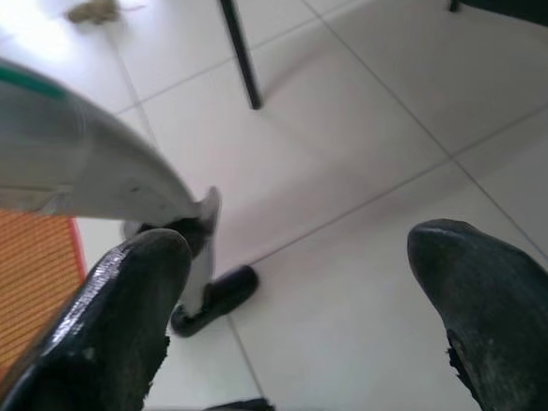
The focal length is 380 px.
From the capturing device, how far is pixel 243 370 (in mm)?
686

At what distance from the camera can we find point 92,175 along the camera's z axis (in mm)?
285

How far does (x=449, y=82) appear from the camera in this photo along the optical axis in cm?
90.3

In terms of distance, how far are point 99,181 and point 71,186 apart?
2.1 centimetres

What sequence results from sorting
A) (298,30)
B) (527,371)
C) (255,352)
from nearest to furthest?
(527,371), (255,352), (298,30)

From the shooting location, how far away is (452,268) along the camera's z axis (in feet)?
0.279

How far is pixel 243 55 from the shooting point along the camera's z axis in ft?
2.532

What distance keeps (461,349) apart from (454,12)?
1.114 m

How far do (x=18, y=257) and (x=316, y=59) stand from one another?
0.879 metres

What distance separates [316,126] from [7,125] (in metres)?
0.733

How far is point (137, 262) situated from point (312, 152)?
808mm

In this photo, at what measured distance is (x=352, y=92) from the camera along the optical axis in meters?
0.922

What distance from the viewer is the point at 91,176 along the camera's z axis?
285 millimetres

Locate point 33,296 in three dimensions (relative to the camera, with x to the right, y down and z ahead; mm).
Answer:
(-542, 205, 851)

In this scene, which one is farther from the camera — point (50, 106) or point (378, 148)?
point (378, 148)

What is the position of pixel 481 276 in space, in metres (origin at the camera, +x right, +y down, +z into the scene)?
(0.040, 0.014, 0.075)

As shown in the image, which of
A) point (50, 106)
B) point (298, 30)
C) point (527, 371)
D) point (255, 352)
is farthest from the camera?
point (298, 30)

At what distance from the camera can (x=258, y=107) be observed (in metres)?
0.911

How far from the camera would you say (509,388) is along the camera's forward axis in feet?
0.229

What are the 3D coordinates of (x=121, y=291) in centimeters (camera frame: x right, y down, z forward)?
(-2.8, 1.6, 7.0)

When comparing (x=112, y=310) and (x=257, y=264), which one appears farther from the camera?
(x=257, y=264)

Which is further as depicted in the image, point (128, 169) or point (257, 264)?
point (257, 264)
